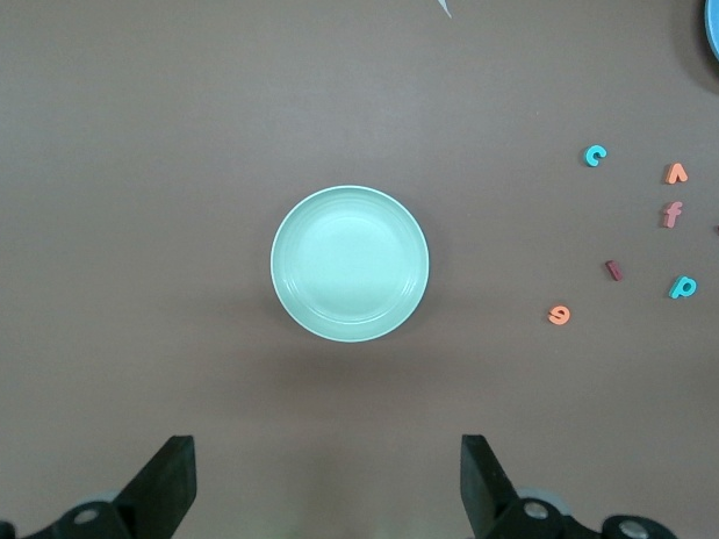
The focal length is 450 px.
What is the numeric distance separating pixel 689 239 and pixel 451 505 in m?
0.484

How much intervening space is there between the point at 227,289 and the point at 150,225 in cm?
12.7

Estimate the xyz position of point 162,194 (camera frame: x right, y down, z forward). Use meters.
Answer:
(-0.251, -0.095, 0.570)

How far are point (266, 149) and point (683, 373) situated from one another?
63.1 centimetres

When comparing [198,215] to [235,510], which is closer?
[198,215]

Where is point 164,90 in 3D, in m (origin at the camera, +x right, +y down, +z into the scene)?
(-0.239, -0.220, 0.549)

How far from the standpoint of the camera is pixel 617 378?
23.99 inches

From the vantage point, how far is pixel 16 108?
1.813ft

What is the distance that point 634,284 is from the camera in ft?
1.930

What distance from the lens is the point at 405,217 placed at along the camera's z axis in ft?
1.817

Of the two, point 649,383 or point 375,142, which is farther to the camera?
point 649,383

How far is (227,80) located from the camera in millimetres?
547

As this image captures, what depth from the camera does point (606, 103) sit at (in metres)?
0.552

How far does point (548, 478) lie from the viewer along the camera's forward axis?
0.633m

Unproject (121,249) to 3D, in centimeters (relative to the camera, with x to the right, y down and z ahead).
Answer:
(-31.0, -2.6, 58.2)

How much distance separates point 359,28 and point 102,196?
0.383 metres

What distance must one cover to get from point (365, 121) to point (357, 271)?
186 millimetres

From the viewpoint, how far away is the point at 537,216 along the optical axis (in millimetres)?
574

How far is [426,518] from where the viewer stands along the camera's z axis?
2.115 ft

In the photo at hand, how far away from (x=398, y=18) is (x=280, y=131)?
19.5cm

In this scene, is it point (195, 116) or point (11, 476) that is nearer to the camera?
point (195, 116)
